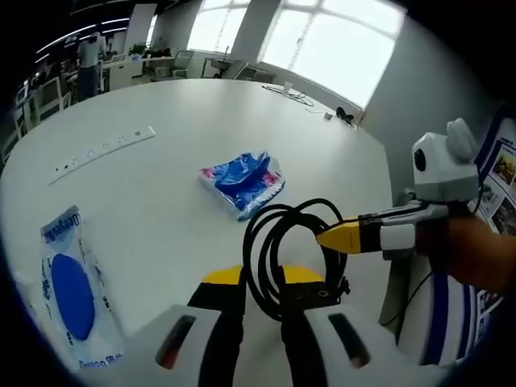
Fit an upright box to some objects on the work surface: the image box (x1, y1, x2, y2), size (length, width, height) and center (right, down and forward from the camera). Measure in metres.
blue and white package: [200, 152, 285, 221]; [0.142, 0.108, 0.036]; [-0.019, -0.030, 0.283] m

